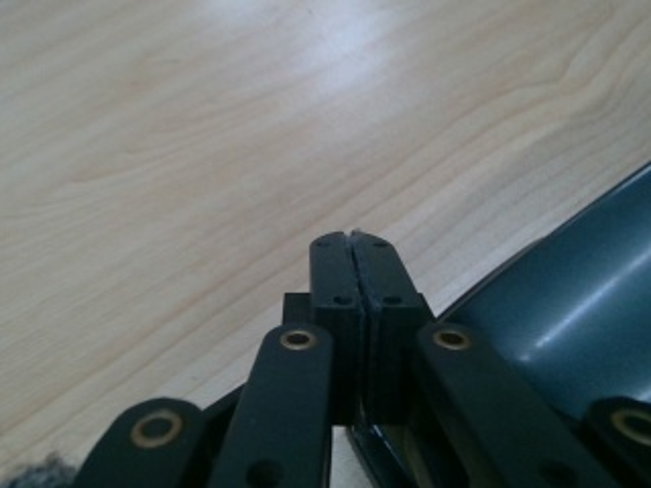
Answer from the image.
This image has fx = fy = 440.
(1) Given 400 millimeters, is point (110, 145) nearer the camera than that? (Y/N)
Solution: Y
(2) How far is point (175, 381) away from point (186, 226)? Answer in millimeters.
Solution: 70
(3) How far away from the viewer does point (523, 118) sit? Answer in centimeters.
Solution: 21
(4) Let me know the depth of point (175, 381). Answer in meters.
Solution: 0.16
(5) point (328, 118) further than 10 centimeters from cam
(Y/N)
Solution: Y
